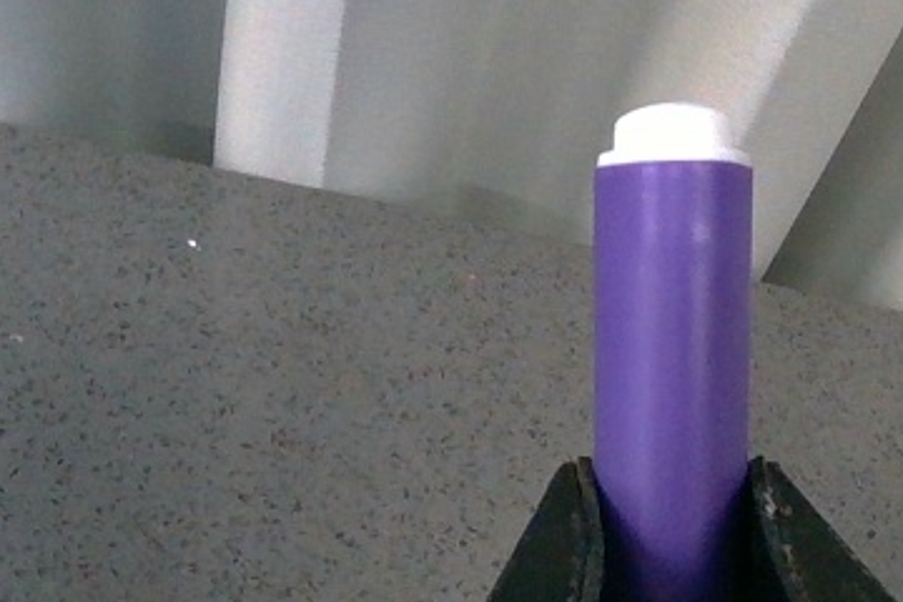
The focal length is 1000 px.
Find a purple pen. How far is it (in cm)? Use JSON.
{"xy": [673, 239], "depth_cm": 8.9}
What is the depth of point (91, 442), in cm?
28.3
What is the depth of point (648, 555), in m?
0.088
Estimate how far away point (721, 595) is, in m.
0.088
